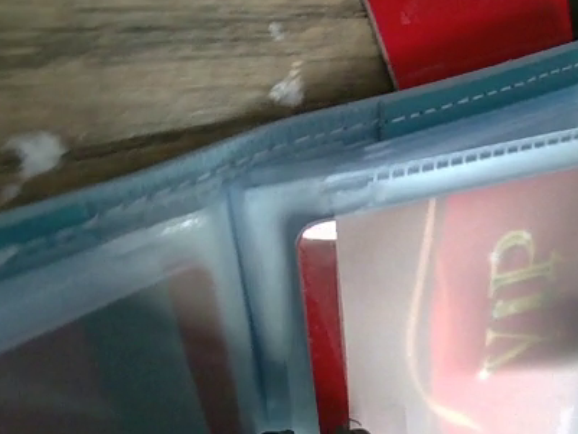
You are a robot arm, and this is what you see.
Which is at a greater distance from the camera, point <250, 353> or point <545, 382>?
point <545, 382>
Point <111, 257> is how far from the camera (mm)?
64 mm
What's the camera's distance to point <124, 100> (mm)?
69 mm
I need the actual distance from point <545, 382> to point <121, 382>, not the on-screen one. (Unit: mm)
76 mm
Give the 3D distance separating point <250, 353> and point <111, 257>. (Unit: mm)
26 mm
